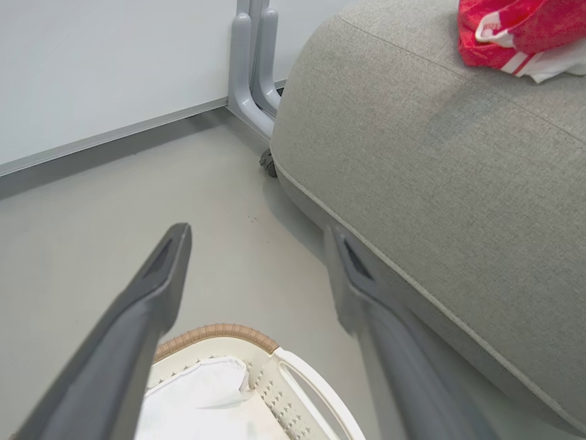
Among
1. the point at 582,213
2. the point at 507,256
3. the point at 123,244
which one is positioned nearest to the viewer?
the point at 582,213

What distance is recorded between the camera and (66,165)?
22.42 inches

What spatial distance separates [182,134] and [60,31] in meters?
0.314

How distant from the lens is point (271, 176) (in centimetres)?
66.7

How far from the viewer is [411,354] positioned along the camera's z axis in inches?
2.66

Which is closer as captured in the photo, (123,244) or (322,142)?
(322,142)

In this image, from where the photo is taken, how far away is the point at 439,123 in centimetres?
33.3

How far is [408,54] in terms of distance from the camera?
1.142 ft

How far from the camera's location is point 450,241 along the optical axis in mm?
361

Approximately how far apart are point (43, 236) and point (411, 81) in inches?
21.45

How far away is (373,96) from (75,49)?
1.333 ft

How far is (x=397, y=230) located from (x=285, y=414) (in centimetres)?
23.2

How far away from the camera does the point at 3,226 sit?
462 millimetres

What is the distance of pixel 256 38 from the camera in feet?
2.124

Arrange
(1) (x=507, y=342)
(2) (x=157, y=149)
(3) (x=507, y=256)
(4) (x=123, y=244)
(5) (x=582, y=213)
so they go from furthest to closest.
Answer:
(2) (x=157, y=149) > (4) (x=123, y=244) > (1) (x=507, y=342) > (3) (x=507, y=256) > (5) (x=582, y=213)

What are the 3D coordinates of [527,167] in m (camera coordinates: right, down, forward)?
(0.196, -0.044, 0.301)

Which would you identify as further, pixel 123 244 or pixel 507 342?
pixel 123 244

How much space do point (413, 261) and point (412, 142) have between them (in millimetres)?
138

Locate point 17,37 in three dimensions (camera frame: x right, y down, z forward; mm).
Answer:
(-344, -230, 363)

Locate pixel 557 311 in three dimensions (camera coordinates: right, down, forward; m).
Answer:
(0.233, 0.081, 0.317)

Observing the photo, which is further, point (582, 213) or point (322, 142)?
point (322, 142)

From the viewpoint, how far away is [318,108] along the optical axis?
1.359 feet

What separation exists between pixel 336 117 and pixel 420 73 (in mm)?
98
